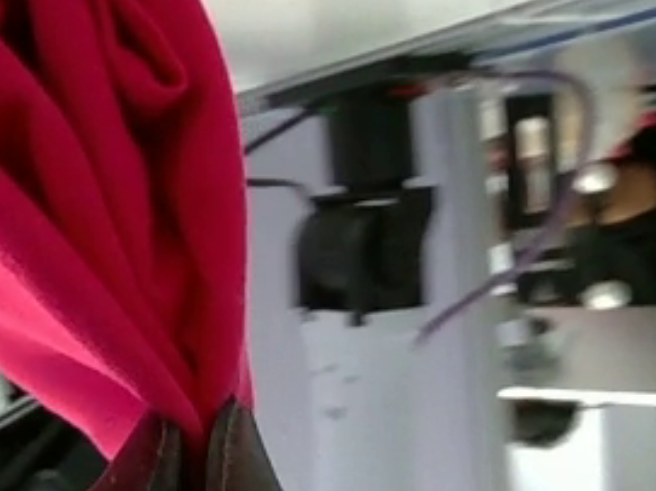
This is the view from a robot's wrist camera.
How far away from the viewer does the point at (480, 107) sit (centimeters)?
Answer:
95.4 cm
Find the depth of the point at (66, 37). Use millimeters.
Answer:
139 mm
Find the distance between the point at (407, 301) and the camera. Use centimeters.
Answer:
60.8 cm
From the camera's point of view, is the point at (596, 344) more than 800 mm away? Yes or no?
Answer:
Yes
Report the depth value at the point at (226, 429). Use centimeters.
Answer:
12.4 cm
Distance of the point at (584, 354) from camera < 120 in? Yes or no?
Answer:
Yes
